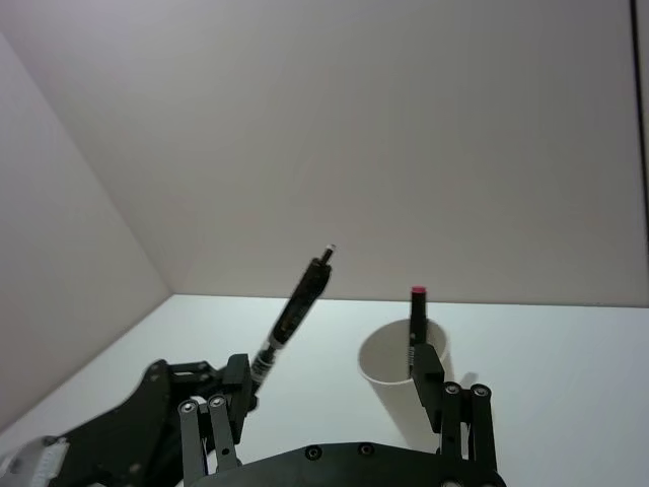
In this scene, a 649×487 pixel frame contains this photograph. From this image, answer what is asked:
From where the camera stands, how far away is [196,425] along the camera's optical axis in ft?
0.473

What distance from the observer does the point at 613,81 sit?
352mm

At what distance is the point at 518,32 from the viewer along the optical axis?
1.195ft

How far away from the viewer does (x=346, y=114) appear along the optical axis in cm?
49.5

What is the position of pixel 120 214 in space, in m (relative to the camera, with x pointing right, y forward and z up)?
(-0.454, 0.896, 0.066)

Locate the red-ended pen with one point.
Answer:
(416, 318)

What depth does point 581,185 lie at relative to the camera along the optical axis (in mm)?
411

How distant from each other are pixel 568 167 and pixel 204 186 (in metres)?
0.545

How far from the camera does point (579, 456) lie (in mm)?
344

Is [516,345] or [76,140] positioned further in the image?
[76,140]

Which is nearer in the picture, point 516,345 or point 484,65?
point 484,65

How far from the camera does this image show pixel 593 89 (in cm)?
36.2

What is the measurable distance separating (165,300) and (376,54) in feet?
2.582

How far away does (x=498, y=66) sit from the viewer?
0.387m

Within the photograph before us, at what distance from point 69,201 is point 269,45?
0.581 m

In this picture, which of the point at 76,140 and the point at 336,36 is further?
the point at 76,140

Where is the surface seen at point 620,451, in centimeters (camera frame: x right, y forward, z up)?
(25.3, 33.6, -17.7)

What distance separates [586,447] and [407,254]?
0.985 ft
